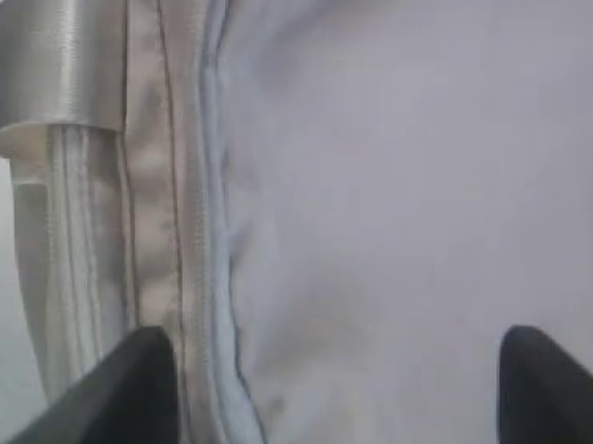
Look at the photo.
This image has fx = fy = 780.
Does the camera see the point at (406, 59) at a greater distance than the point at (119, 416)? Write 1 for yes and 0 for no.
1
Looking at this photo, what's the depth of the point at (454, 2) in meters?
0.245 meters
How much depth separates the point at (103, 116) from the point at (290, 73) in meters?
0.041 meters
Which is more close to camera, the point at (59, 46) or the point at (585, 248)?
The point at (59, 46)
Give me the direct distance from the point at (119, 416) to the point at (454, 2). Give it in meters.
0.190 meters
